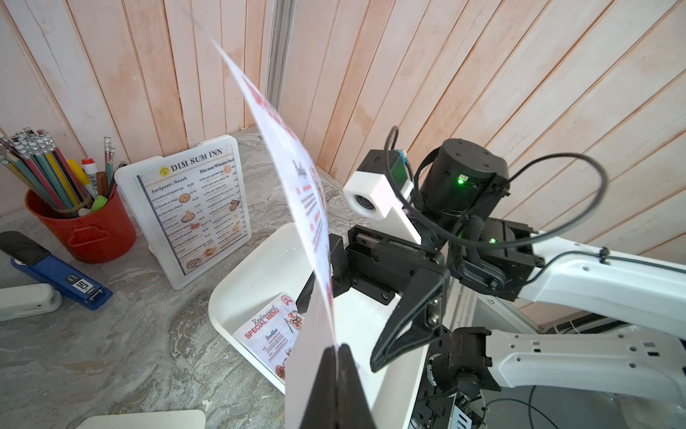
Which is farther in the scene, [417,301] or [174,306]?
[174,306]

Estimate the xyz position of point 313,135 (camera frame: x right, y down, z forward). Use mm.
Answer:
(-73, -244, 747)

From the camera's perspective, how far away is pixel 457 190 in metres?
0.222

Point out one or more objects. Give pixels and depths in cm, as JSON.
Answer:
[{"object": "filled menu holder", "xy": [128, 179], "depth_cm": 28.9}]

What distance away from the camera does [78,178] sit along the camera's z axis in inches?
14.08

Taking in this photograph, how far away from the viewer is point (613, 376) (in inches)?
11.42

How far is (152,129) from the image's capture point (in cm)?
53.3

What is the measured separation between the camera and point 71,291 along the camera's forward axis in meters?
0.342

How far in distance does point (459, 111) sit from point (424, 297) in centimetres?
47.2

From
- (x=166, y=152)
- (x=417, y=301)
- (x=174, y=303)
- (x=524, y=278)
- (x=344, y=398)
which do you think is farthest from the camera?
(x=166, y=152)

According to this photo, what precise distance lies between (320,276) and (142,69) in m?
0.601

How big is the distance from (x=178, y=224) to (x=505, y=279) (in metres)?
0.437

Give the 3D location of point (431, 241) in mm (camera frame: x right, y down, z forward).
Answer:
(93, 21, 237)

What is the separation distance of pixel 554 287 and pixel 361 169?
23.6cm

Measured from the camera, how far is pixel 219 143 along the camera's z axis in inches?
14.34

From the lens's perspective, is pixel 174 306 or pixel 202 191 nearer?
pixel 202 191

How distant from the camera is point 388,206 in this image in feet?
0.594

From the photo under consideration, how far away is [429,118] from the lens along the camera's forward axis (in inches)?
21.85
